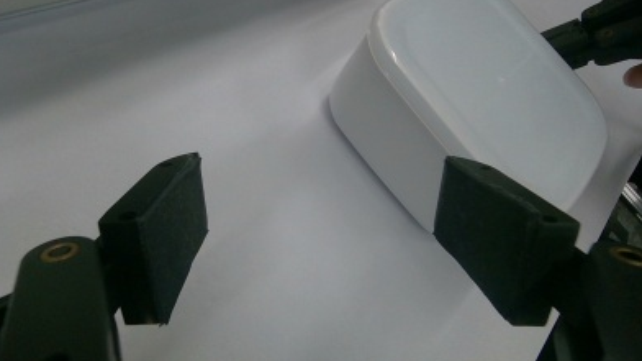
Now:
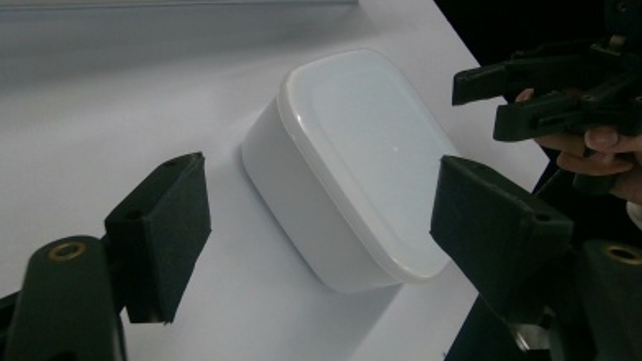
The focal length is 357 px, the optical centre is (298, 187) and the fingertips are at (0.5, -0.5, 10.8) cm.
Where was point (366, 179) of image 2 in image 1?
[473, 113]
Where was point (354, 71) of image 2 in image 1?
out of view
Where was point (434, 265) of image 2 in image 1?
[571, 190]
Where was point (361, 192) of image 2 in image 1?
[469, 127]
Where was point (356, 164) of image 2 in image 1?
[459, 98]
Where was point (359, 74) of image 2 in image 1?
out of view
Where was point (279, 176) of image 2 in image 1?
[372, 122]
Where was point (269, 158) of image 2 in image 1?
[360, 104]
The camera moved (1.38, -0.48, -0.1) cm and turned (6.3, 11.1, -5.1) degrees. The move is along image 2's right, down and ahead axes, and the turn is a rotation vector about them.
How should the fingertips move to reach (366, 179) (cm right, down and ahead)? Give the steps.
In image 1: (473, 113)
Lens distortion: small
With the camera's turn undone = (473, 113) rotated by (-6.3, -11.1, 5.1) degrees = (396, 169)
Shift in x = 396 − 366 = 30 px
Pixels from centre = 396 − 298 = 98 px
Depth = (focal length × move right − pixels from centre × move ahead) / shift = (357 × 1.38 − 98 × (-0.1)) / 30 = (492.66 − (-9.8)) / 30 = 502.46 / 30 = 16.7 cm
Right of the camera = (x − centre x) × depth / focal length = (366 − 298) × 16.7 / 357 = 3.2 cm
Down from the camera = (y − centre y) × depth / focal length = (179 − 187) × 16.7 / 357 = -0.4 cm
From the fingertips = (right, down, depth) − fingertips = (3.2, -0.4, 16.7) − (0.5, -0.5, 10.8) = (2.7, 0.1, 5.9) cm
Between the fingers? no
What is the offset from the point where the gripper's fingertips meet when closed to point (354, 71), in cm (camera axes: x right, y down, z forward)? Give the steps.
In image 1: out of view, so can't triangulate
Estimated depth ≈ 19.8 cm
Right of the camera = (x − centre x) × depth / focal length = (354 − 298) × 19.8 / 357 = 3.1 cm
Down from the camera = (y − centre y) × depth / focal length = (71 − 187) × 19.8 / 357 = -6.4 cm
From the fingertips = (right, down, depth) − fingertips = (3.1, -6.4, 19.8) − (0.5, -0.5, 10.8) = (2.6, -5.9, 9.0) cm
Between the fingers? no
